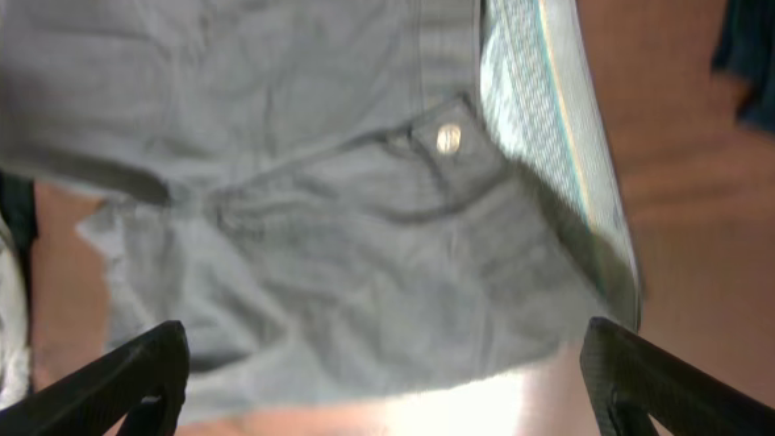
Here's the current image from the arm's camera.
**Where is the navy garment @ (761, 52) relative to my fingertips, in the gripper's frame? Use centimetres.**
Right 18.6 cm; up 4.9 cm; forward 14.8 cm.

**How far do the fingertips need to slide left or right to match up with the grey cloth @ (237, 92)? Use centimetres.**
Left 11.6 cm.

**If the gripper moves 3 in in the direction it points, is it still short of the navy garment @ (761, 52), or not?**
Yes.

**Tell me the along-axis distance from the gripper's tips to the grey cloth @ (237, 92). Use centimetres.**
26.9 cm.

